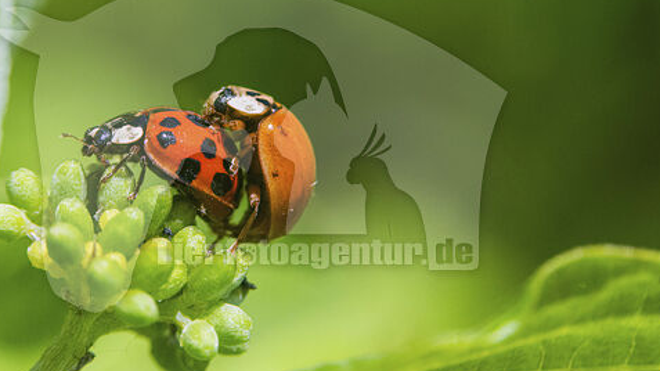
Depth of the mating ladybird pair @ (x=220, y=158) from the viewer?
roughly 4.7 cm
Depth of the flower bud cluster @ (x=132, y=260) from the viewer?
roughly 4.0 cm
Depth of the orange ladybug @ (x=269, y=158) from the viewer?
roughly 4.8 cm
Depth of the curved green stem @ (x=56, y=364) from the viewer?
roughly 4.0 cm
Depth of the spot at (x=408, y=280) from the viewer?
roughly 5.9 cm
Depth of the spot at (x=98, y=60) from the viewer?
roughly 5.6 cm
